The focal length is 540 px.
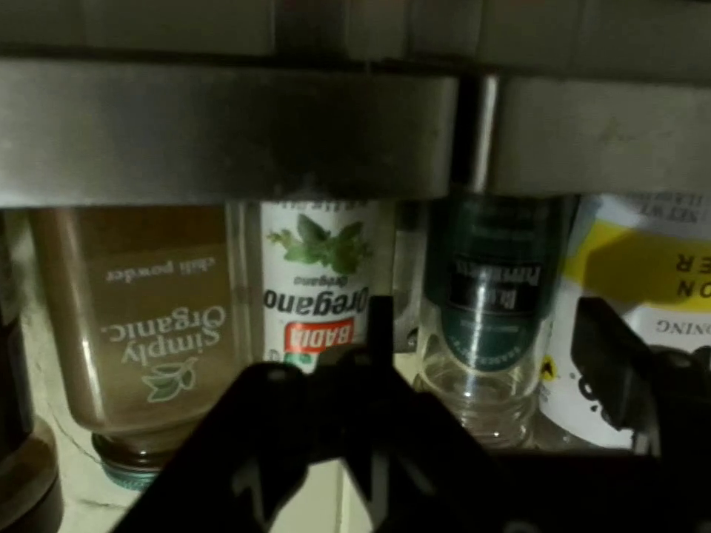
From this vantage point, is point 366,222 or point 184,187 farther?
point 366,222

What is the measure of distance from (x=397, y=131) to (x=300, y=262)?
58mm

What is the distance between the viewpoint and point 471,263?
0.518ft

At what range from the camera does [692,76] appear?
0.206 m

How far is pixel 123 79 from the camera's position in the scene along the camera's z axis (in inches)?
3.70

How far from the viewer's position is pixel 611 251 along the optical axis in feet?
0.537

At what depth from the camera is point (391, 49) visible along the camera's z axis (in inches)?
7.21

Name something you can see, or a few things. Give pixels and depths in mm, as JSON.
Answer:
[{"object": "dark green label", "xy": [486, 325], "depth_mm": 163}, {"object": "white-and-yellow lemon pepper jar", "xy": [653, 296], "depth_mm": 160}, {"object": "chili powder jar", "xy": [149, 311], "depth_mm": 138}, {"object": "oregano jar", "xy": [316, 296], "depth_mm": 157}]

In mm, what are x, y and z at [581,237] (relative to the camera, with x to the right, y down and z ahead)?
(72, -9, 170)

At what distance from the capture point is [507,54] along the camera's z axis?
19.0cm

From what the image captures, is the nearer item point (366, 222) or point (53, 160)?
point (53, 160)

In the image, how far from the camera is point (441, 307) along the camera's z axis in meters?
0.170

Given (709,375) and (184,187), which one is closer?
(184,187)

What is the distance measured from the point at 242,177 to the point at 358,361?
47 mm

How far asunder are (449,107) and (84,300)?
0.096 metres

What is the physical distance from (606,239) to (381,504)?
0.355ft

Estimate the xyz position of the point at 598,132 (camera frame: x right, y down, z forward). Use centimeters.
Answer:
(5.3, -2.9, 11.6)

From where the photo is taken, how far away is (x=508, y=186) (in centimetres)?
11.6
